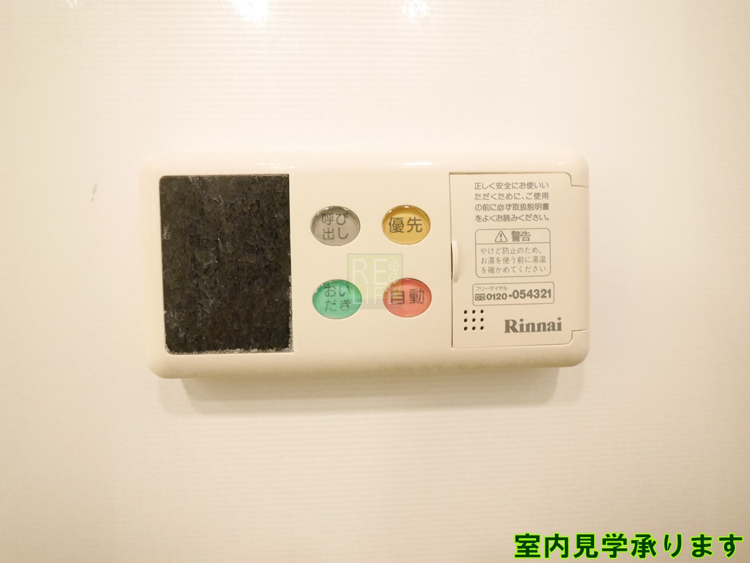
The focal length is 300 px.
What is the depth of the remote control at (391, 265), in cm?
13.4
